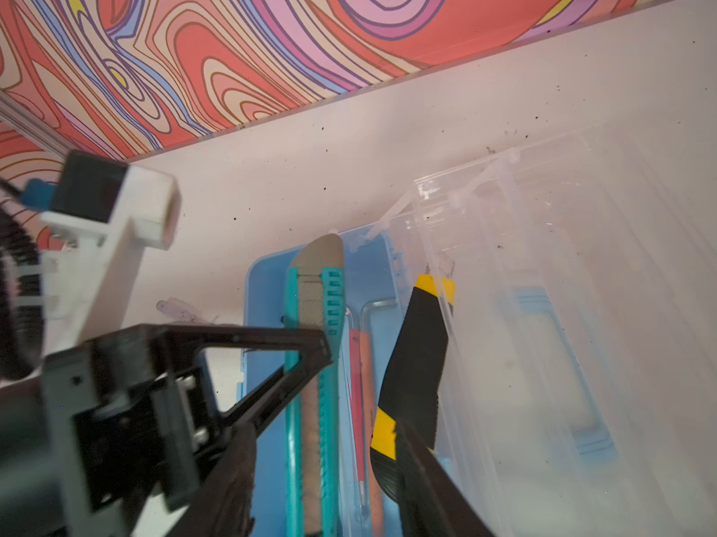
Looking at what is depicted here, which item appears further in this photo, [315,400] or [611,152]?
[611,152]

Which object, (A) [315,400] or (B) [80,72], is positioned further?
(B) [80,72]

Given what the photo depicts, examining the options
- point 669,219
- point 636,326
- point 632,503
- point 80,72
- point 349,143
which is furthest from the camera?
point 80,72

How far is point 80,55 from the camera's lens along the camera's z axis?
0.46 meters

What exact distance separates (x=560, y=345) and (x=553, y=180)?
0.537 feet

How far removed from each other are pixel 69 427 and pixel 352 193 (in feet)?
1.20

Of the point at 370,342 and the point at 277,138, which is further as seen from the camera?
the point at 277,138

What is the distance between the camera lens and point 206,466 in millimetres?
114

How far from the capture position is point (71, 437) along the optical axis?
0.08 m

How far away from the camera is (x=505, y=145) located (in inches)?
14.73

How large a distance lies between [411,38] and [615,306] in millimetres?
408

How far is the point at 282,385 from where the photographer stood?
142 mm

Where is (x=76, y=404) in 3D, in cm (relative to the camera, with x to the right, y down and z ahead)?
(-8.7, 3.9, 8.2)

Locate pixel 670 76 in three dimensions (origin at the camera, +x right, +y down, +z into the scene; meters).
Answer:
(0.317, -0.186, 0.355)

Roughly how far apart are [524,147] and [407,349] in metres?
0.28

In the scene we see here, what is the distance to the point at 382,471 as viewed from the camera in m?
0.20

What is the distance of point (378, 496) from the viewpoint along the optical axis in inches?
10.30

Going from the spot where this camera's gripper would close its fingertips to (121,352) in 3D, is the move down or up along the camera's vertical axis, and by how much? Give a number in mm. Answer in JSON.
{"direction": "up", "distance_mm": 22}

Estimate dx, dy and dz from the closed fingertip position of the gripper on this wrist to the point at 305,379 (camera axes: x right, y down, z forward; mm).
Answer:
(-14, 2, 55)

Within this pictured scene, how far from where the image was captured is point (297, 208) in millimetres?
424

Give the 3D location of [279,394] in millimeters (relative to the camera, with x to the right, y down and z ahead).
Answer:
(-39, 57, 141)

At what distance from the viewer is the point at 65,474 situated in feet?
0.26

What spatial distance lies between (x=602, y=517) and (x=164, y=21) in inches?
28.37

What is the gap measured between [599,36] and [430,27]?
0.20 metres

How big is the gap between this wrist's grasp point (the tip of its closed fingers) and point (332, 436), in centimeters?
7.9

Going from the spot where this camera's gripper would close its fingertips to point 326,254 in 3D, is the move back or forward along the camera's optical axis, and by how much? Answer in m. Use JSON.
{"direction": "forward", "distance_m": 0.082}

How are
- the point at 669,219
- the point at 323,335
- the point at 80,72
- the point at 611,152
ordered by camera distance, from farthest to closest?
the point at 80,72, the point at 611,152, the point at 669,219, the point at 323,335
